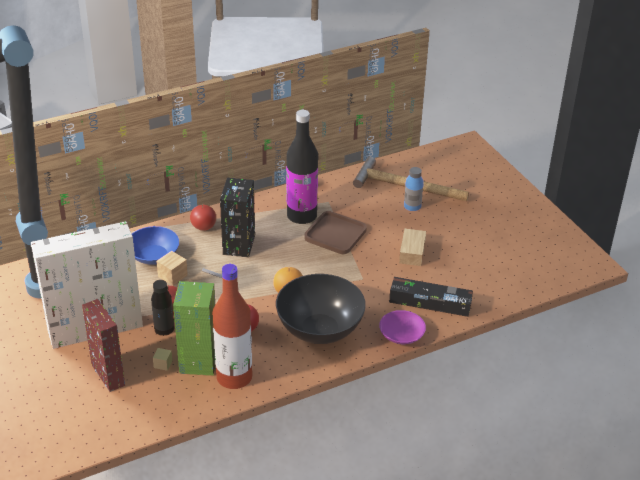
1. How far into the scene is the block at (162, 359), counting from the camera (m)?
2.36 m
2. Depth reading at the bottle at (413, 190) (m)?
2.78 m
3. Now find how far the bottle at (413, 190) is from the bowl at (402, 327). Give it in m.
0.43 m
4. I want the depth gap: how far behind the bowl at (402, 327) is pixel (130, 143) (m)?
0.46 m
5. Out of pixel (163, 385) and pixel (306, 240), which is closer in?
Pixel (163, 385)
